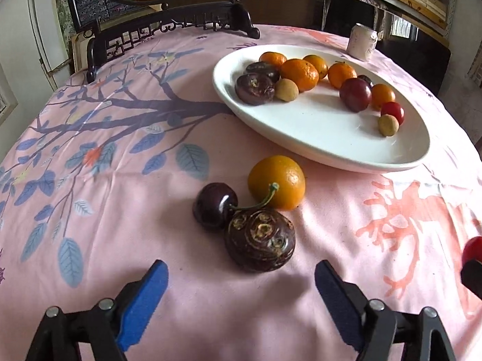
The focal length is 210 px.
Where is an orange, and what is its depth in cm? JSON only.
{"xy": [281, 170], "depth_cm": 12.2}
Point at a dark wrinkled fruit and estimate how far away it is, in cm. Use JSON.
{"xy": [260, 238], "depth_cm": 10.9}
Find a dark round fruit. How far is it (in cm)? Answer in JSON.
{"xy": [213, 211], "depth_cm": 11.9}
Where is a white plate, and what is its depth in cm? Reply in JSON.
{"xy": [316, 125], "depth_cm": 18.3}
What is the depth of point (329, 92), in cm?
22.0
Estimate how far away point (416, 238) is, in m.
0.129
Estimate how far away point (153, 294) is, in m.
0.089
